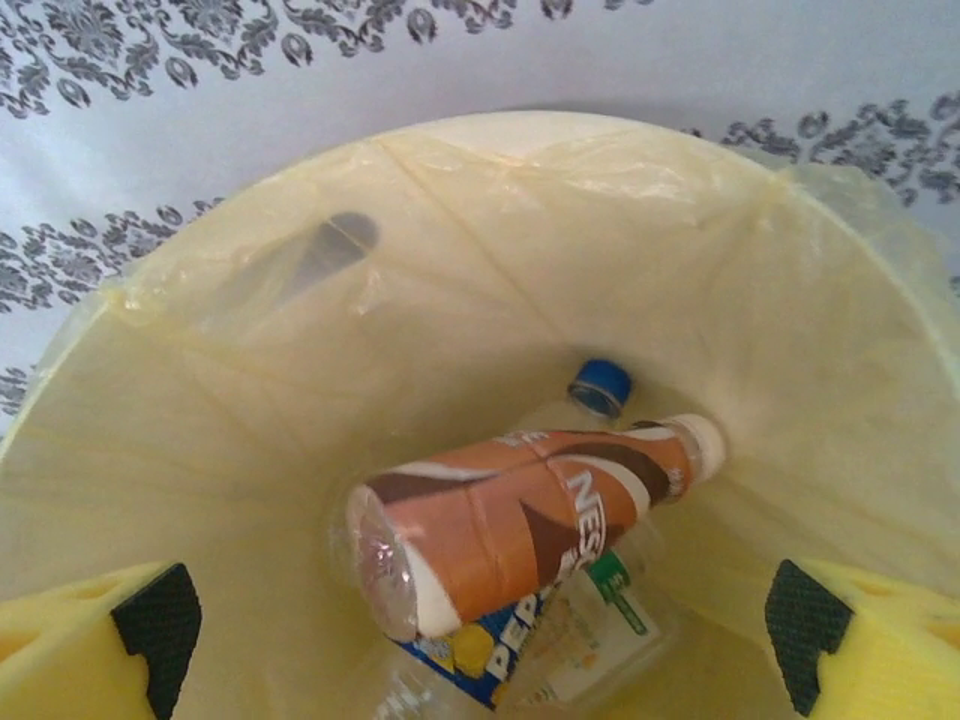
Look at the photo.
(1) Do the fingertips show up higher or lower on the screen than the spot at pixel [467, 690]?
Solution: higher
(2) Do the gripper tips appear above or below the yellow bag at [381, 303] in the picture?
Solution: below
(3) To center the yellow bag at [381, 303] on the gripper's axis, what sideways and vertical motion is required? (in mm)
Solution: 48 mm to the left, 25 mm down
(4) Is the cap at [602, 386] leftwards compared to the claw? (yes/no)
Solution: no
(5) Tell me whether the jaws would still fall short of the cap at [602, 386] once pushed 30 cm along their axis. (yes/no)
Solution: no
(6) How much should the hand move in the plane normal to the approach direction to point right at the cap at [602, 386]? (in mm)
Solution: 63 mm to the right, 70 mm down
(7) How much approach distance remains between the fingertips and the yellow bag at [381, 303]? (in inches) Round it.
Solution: 8 in
